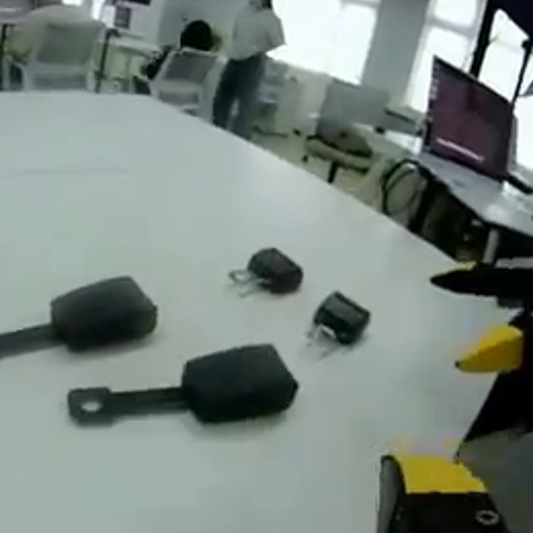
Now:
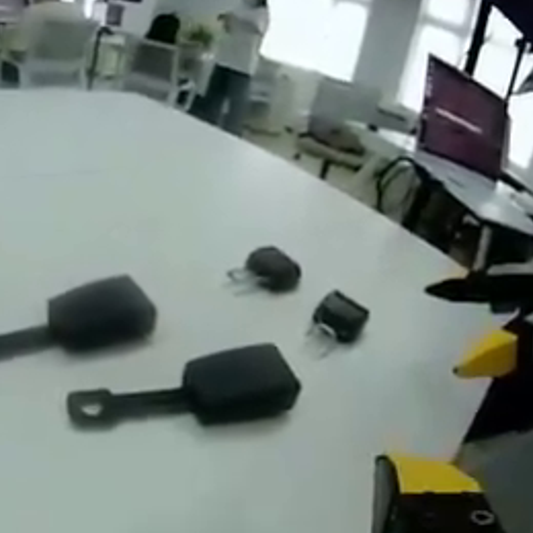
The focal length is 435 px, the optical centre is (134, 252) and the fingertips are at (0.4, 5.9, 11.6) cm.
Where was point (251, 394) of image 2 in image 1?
[249, 393]
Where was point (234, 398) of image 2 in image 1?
[233, 397]
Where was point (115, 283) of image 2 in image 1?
[117, 285]
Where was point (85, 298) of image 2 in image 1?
[87, 298]
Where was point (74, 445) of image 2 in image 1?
[74, 442]
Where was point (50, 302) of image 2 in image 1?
[53, 302]
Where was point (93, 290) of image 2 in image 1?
[95, 290]
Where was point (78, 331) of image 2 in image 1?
[80, 330]
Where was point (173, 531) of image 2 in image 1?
[169, 526]
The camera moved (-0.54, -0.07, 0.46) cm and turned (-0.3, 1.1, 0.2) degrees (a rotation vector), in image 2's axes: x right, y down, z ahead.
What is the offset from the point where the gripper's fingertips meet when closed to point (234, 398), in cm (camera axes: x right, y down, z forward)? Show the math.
Match in image 1: (233, 397)
Lens distortion: small
Corrected for the turn = (233, 397) rotated by (0.3, -1.1, -0.2) degrees = (225, 394)
Disparity in x = 225 − 234 = -9 px, too small to triangulate
Depth ≈ 26.8 cm
Right of the camera ≈ 6.6 cm
Down from the camera ≈ 9.6 cm
Offset = (right, down, depth) − fingertips = (6.6, 9.6, 26.8) − (0.4, 5.9, 11.6) = (6.2, 3.7, 15.2) cm
Between the fingers? no
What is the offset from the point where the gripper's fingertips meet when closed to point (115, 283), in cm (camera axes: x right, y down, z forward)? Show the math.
Match in image 1: (117, 285)
Lens distortion: small
Corrected for the turn = (117, 285) rotated by (0.3, -1.1, -0.2) degrees = (109, 283)
Disparity in x = 109 − 115 = -6 px, too small to triangulate
Depth ≈ 35.0 cm
Right of the camera = (x − centre x) × depth ÷ focal length = (115 − 134) × 35.0 ÷ 435 = -1.5 cm
Down from the camera = (y − centre y) × depth ÷ focal length = (283 − 252) × 35.0 ÷ 435 = 2.5 cm
Offset = (right, down, depth) − fingertips = (-1.5, 2.5, 35.0) − (0.4, 5.9, 11.6) = (-1.9, -3.4, 23.4) cm
Between the fingers? no
